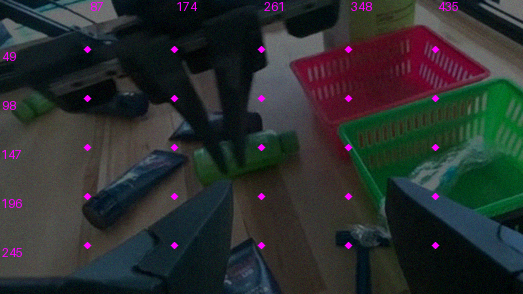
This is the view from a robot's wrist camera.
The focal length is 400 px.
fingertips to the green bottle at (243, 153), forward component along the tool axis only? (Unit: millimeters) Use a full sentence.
The gripper's remaining advance to be level with the green bottle at (243, 153) is 86 mm.
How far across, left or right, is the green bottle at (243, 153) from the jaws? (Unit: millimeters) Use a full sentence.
The left/right gap between the gripper fingers and the green bottle at (243, 153) measures 29 mm left.
